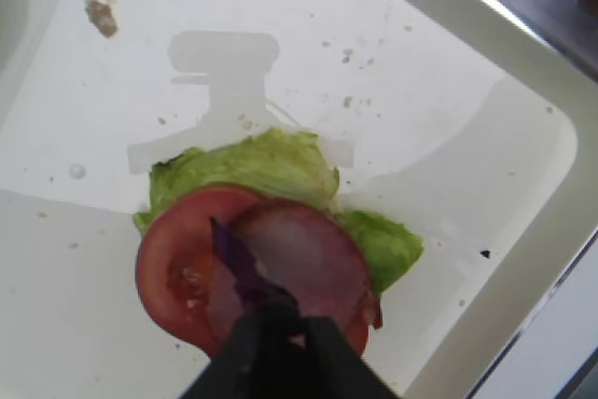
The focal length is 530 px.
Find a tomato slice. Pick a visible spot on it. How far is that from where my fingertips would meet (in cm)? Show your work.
Where the fingertips would meet: at (286, 355), depth ≈ 12.1 cm
Tomato slice: at (175, 266), depth ≈ 18.7 cm
Ahead = object depth - fingertip depth = 18.7 - 12.1 = 6.6 cm
Right of the fingertips ≈ -3.9 cm
Down from the fingertips ≈ -1.6 cm
Total distance = sqrt(ahead^2 + right^2 + down^2) = sqrt(6.6^2 + (-3.9)^2 + (-1.6)^2) = 7.8 cm
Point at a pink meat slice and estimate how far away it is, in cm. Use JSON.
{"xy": [304, 252], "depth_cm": 17.6}
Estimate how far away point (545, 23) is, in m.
0.185
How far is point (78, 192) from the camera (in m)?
0.204
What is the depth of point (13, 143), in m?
0.197
